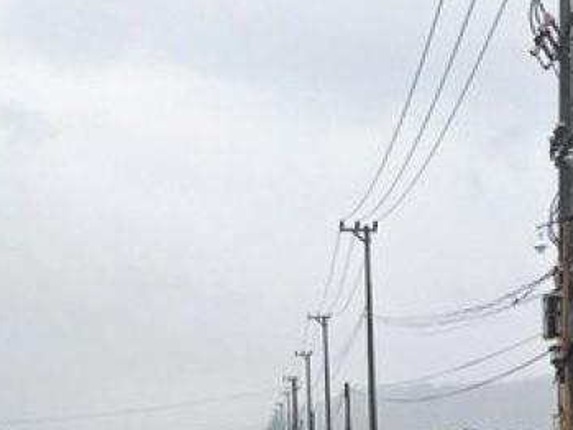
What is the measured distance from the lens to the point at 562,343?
22.5m

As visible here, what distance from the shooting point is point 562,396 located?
22434 millimetres

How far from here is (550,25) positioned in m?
23.3

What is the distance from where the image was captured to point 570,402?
21.8 m

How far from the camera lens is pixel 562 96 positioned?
2301 centimetres

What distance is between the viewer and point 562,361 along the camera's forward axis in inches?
884

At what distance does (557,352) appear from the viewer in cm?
2297
